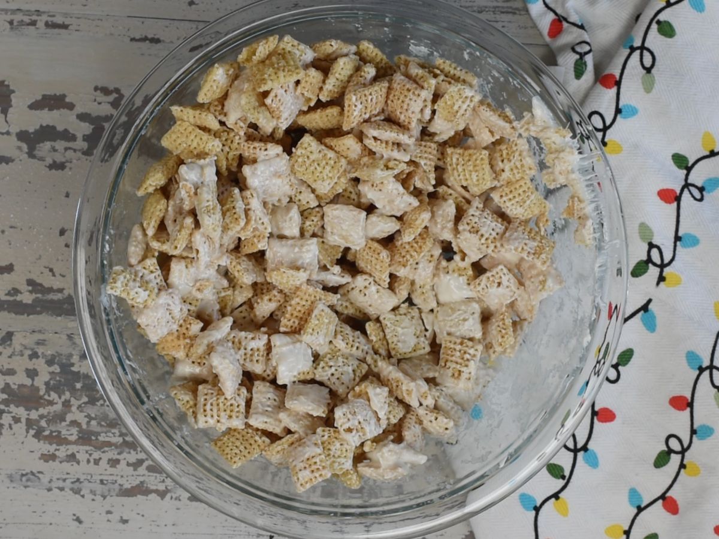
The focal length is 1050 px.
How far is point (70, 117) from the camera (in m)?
0.517
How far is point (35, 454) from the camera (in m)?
0.536
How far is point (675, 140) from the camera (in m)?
0.519
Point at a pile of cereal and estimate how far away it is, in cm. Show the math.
Position in the image: (340, 255)
Endpoints: (214, 445), (466, 72)
Apparent span = sqrt((466 - 214)^2 + (445 - 72)^2) = 450 px
Real span: about 20.0 cm
Distance = focal length * real span / apparent span = 1050 * 20.0 / 450 = 46.7 cm
